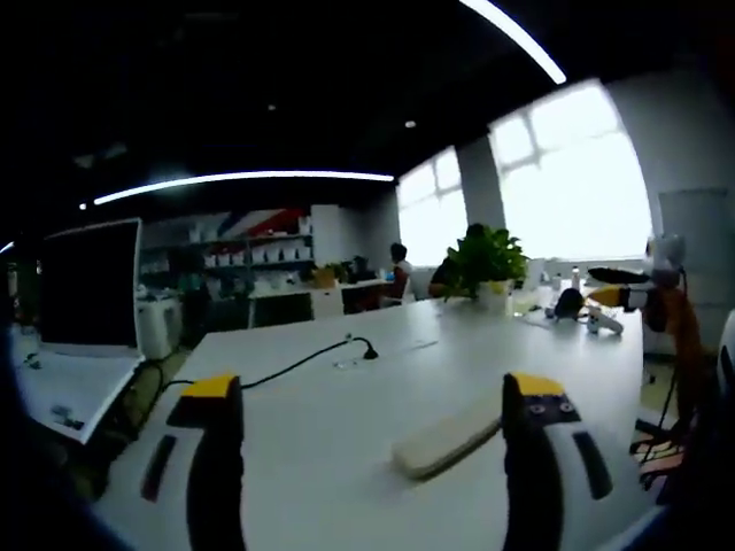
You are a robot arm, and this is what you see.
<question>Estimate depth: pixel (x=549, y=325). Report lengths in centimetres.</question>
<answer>Around 61.1 cm.</answer>
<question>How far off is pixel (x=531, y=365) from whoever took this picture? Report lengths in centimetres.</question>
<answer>Around 40.5 cm.</answer>
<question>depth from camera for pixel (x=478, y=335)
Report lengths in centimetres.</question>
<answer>Around 66.2 cm.</answer>
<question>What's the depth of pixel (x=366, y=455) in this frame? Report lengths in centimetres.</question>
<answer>Around 23.9 cm.</answer>
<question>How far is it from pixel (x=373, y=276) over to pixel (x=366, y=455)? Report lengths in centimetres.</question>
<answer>Around 313.2 cm.</answer>
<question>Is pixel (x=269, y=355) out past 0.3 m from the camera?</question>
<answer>Yes.</answer>
